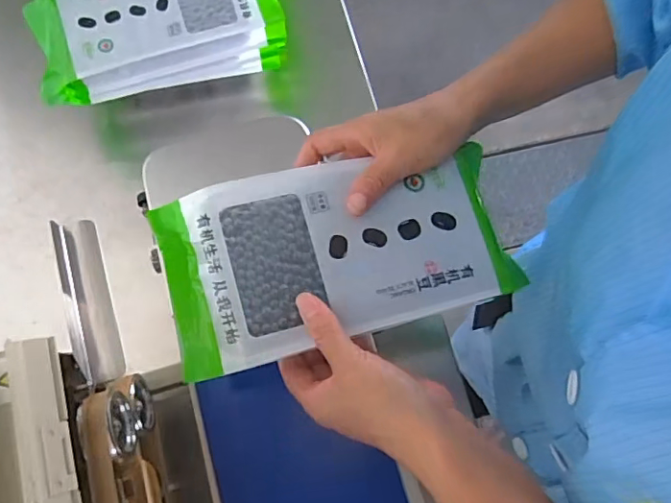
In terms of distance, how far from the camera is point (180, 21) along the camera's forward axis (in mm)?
574

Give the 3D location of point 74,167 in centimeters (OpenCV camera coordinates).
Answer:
(-32.9, -10.6, 67.6)

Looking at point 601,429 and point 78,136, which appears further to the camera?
point 78,136

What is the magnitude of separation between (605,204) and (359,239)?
16.0cm

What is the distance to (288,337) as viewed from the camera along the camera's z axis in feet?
1.14

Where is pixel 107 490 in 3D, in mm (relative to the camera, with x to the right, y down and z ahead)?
(-146, 153, 344)

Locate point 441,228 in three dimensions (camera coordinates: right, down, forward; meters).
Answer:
(0.076, -0.016, 0.386)

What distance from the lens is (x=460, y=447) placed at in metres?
0.29

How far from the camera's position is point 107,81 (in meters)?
0.58

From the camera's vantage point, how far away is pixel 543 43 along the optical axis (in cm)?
38.7

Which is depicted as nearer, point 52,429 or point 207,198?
point 52,429

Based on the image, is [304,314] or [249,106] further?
[249,106]

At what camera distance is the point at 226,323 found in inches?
13.54

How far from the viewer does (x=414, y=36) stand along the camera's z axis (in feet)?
5.43

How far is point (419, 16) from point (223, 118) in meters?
1.17

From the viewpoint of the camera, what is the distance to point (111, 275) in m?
0.61

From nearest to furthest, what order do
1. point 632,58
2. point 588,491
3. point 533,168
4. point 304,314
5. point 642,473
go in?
point 642,473
point 588,491
point 304,314
point 632,58
point 533,168

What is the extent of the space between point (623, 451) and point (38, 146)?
0.72 meters

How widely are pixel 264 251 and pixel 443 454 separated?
0.552 feet

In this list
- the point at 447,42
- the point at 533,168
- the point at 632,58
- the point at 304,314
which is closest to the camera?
the point at 304,314

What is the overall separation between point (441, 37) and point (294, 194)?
1.50 metres

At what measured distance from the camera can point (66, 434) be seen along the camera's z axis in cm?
30.4

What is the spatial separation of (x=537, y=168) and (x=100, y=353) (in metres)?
1.29
